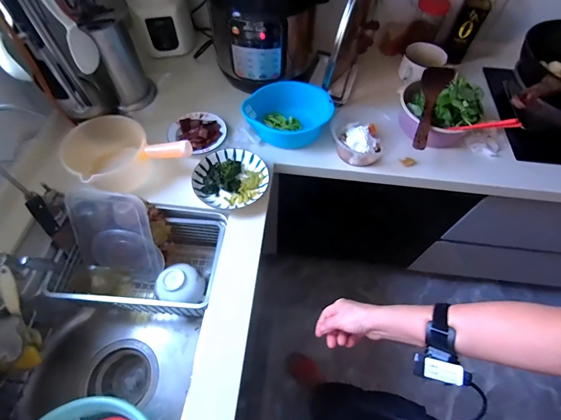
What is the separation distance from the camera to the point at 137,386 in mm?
776

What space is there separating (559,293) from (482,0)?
144.7cm

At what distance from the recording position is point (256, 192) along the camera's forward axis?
0.73 metres

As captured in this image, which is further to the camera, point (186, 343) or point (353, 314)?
point (186, 343)

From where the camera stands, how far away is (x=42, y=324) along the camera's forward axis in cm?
69.2

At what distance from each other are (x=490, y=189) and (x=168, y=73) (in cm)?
102.5

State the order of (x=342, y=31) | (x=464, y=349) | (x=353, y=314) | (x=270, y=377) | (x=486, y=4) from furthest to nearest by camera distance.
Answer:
(x=270, y=377) > (x=486, y=4) > (x=342, y=31) > (x=353, y=314) > (x=464, y=349)

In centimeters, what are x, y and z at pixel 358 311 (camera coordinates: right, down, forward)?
(12.8, 16.5, 49.7)

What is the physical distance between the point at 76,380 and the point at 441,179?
1.13m

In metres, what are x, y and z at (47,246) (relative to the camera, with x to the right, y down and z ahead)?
(-0.514, 0.080, 0.676)

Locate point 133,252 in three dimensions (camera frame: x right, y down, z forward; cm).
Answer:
(-36.1, 10.5, 74.9)

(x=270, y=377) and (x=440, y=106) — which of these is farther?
(x=270, y=377)

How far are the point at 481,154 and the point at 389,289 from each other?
33.29 inches

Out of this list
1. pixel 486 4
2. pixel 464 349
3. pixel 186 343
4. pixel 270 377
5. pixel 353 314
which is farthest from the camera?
pixel 270 377

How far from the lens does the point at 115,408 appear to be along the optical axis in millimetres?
614

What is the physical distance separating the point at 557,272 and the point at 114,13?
204.9cm

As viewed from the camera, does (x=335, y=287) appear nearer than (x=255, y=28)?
No

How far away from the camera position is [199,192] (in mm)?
721

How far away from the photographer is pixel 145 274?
0.79m

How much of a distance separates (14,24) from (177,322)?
0.73 m

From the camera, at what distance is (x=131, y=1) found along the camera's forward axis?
36.32 inches

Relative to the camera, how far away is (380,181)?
2.704 ft

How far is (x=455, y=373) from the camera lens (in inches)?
16.07
